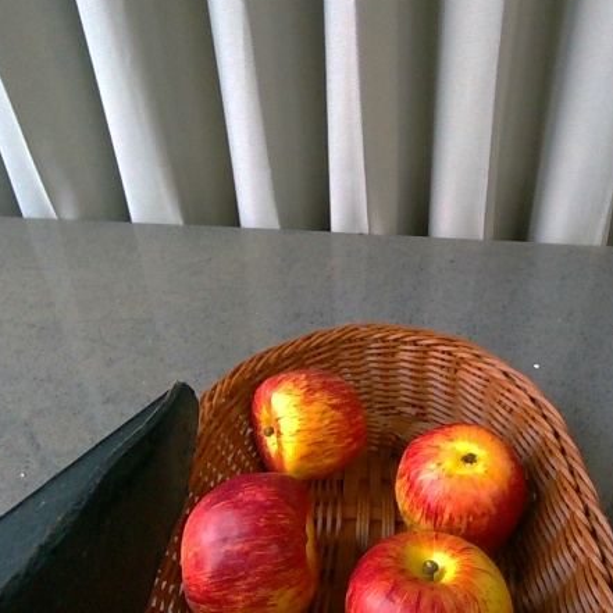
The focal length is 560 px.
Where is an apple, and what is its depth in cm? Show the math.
Location: (248, 560)
Edge pixels: (181, 542), (314, 542)
Span in the image = 314 - 181 = 133 px
Physical span ≈ 6.0 cm
Distance from the camera = focal length * physical span / span in the image = 560 * 6.0 / 133 = 25.3 cm
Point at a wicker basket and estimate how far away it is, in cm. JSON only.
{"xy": [420, 380], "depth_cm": 39.7}
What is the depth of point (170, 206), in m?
0.700
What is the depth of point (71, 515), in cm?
6.6
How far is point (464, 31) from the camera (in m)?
0.552
